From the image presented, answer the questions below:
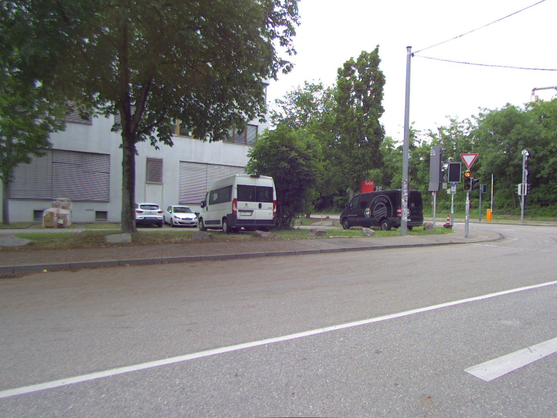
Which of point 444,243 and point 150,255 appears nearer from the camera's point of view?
point 150,255

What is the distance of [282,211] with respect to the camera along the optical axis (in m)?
18.7

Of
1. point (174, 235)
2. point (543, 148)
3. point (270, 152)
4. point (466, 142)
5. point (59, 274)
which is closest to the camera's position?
point (59, 274)

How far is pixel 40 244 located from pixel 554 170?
141 ft

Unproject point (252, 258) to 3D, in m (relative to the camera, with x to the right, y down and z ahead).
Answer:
(-0.71, 1.32, 9.50)

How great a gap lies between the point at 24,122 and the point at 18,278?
16.7 metres

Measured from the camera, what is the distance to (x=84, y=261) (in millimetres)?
8393

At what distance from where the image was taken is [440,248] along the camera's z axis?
11.9m

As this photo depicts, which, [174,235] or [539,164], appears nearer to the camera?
[174,235]

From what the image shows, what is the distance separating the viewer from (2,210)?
20.9 metres

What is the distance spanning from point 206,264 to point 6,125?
16.8 meters

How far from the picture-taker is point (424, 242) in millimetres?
13935

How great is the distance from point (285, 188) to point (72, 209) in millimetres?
16218

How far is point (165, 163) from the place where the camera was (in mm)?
28295

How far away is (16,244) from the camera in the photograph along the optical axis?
10.0 metres

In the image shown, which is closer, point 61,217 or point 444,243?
point 444,243

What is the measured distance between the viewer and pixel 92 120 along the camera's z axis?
25.9 m

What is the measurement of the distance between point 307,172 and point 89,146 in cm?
1767

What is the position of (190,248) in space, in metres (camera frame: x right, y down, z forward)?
(-2.56, 1.12, 10.29)

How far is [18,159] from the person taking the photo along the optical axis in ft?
67.0

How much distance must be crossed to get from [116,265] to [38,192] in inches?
813

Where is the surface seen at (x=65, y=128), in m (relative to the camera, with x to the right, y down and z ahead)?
(-14.90, -5.45, 25.12)

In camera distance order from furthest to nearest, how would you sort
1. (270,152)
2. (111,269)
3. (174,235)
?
(270,152) > (174,235) > (111,269)
